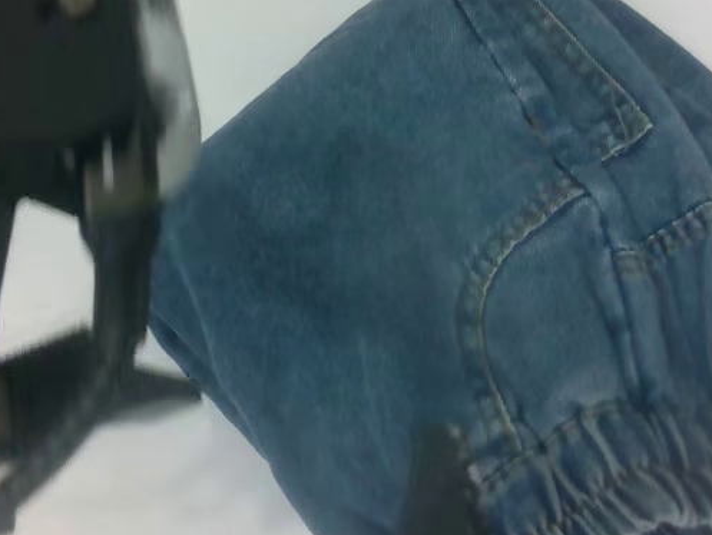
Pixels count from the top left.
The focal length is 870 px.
**Does point column 254, row 369 appear closer to the camera than point column 287, row 60 in this picture? Yes or no?**
yes

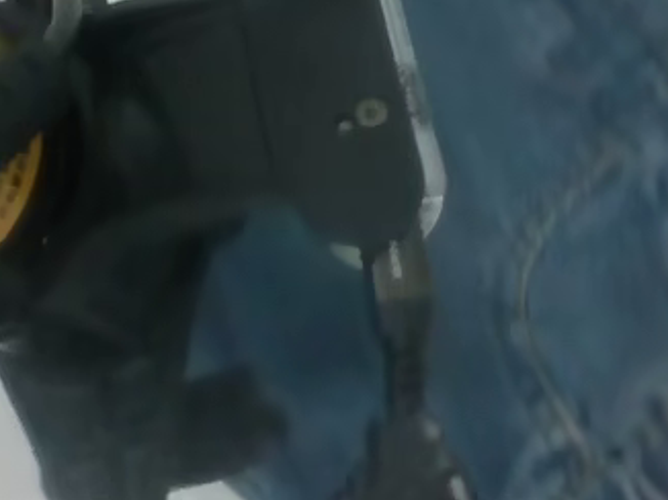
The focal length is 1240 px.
**Does the pants located at column 660, row 197 appear closer to the camera than point column 52, row 400 in this picture? Yes or no?**
no

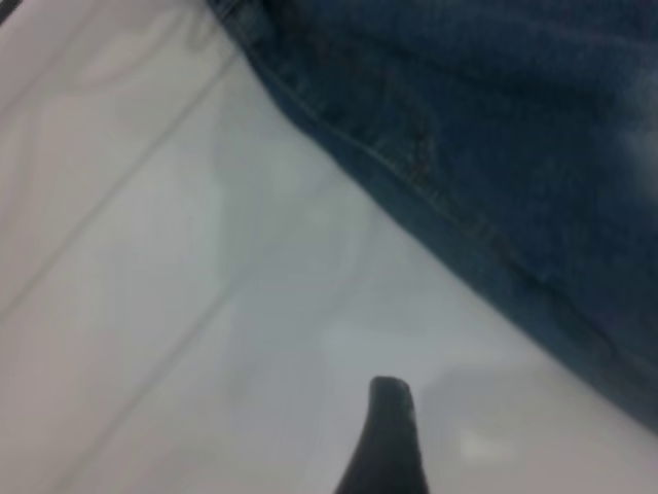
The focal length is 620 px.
**Does point column 63, row 113 appear closer to the camera than the denim located at column 495, row 133 in this picture? Yes or no?**
no

